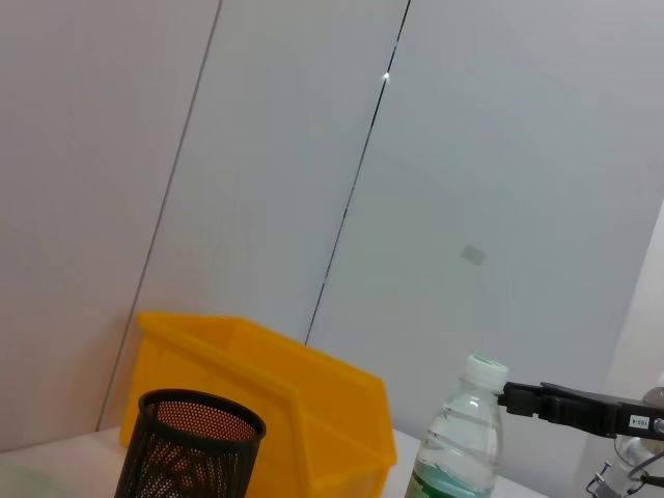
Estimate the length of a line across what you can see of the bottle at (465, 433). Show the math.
Physical size ≈ 5.4 cm
Edges: (432, 423), (501, 444)
Apparent size = √((501 − 432)² + (444 − 423)²) = 72 px
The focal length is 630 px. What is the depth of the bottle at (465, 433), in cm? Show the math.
Depth = focal length × physical size / apparent size = 630 × 5.4 / 72 = 47.2 cm
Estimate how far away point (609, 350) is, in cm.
81.5
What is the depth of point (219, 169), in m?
0.645
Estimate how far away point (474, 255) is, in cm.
88.5
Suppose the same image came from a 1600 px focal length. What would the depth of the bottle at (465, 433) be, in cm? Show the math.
Depth = focal length × physical size / apparent size = 1600 × 5.4 / 72 = 120.0 cm
